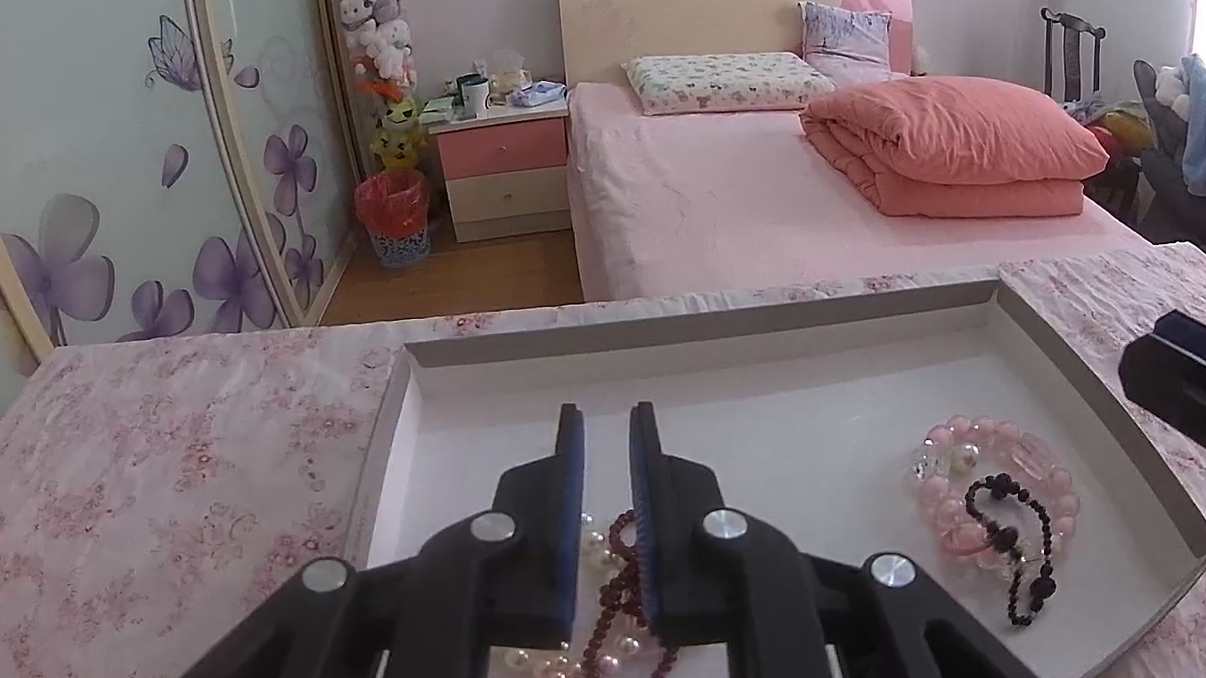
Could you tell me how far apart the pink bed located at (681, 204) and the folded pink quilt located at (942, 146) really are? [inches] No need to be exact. 22 in
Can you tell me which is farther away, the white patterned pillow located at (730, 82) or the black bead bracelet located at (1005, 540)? The white patterned pillow
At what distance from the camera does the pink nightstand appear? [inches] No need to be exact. 71 in
